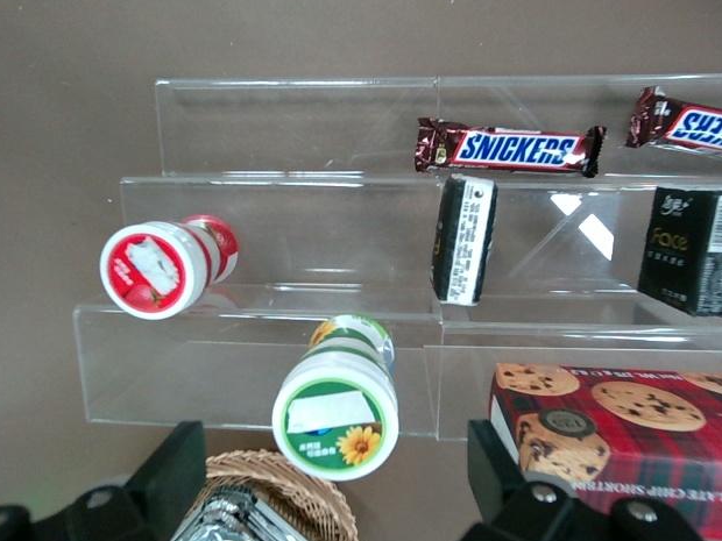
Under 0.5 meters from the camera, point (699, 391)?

yes

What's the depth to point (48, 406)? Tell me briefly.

Approximately 0.468 meters.

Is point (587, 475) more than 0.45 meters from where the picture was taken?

no

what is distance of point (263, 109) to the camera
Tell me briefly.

About 0.394 meters.

